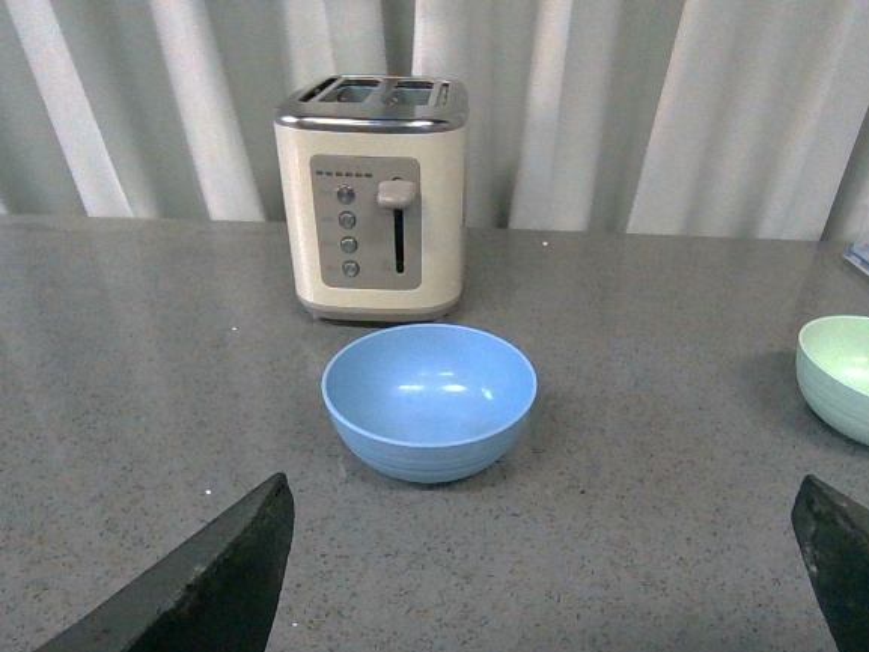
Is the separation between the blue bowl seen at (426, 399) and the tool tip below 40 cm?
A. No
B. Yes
B. Yes
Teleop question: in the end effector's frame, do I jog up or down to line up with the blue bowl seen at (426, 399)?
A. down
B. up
A. down
